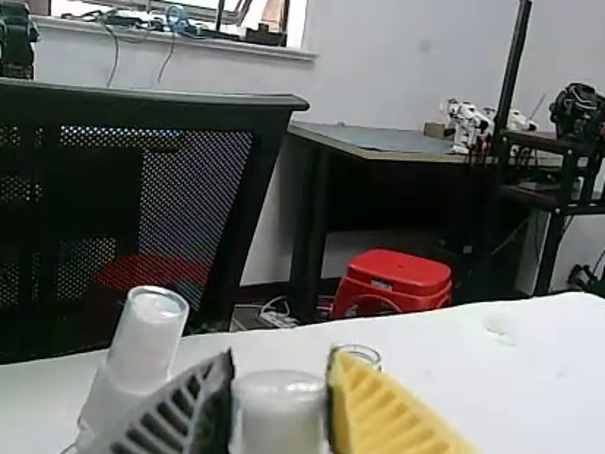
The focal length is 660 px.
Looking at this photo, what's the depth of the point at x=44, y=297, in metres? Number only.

0.58

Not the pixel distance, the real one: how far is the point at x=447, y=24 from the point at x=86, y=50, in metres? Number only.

1.47

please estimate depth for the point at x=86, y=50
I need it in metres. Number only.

2.12

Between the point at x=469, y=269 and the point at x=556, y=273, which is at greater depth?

point at x=556, y=273

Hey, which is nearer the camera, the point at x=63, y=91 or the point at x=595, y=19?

point at x=63, y=91

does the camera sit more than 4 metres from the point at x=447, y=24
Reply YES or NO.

NO

